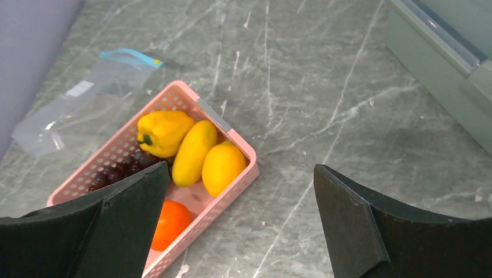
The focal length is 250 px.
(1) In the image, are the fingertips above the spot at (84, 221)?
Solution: Yes.
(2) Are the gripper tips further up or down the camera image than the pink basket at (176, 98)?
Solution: The gripper tips are further down in the camera image.
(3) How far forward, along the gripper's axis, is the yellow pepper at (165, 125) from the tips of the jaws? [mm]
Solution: In the gripper's forward direction, the gap from the tips to the yellow pepper at (165, 125) measures 190 millimetres.
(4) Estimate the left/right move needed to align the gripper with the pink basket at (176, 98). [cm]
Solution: Measured sideways from the fingers, the position of the pink basket at (176, 98) is 12.7 centimetres to the left.
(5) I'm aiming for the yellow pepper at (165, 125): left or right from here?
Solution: Compared with the jaws, the yellow pepper at (165, 125) is off to the left.
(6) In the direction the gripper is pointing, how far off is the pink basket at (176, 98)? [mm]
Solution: Looking down the gripper's axis, the fingertips are behind the pink basket at (176, 98) by 261 millimetres.
